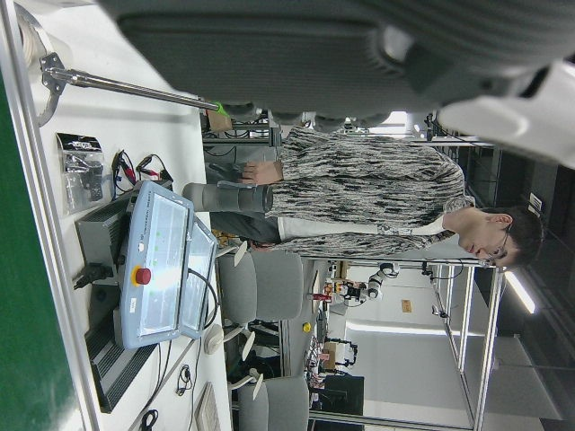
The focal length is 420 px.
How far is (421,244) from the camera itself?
1418 millimetres

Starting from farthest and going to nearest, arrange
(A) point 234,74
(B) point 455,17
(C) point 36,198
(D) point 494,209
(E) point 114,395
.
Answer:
1. (D) point 494,209
2. (E) point 114,395
3. (C) point 36,198
4. (A) point 234,74
5. (B) point 455,17

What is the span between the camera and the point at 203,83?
9.7 cm

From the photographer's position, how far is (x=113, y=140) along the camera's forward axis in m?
0.811

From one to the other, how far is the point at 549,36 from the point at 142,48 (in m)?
0.077

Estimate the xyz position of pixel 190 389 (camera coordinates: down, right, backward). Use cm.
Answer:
(48.4, -27.0, -114.5)

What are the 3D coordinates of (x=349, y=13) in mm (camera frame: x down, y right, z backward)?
(-35, 11, -73)

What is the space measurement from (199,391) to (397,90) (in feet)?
4.160

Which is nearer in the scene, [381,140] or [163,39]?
[163,39]

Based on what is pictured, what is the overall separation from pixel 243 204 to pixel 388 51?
979 millimetres

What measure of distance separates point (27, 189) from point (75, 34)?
55.4cm

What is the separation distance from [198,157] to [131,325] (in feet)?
1.810

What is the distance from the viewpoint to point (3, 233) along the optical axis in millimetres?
251

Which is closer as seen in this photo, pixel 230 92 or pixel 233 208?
pixel 230 92

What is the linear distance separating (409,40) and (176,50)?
0.047 m

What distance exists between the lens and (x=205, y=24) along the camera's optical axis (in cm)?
8.0

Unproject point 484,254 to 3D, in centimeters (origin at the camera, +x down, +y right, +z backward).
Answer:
(13.0, 62.3, -132.2)

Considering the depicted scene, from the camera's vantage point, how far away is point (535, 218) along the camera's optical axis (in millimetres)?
1267

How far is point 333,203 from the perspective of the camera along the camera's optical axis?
4.509ft

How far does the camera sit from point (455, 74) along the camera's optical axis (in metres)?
0.079

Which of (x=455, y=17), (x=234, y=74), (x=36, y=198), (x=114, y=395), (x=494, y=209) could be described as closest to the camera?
(x=455, y=17)

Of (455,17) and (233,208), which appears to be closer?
(455,17)

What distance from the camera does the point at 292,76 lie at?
9.0 centimetres
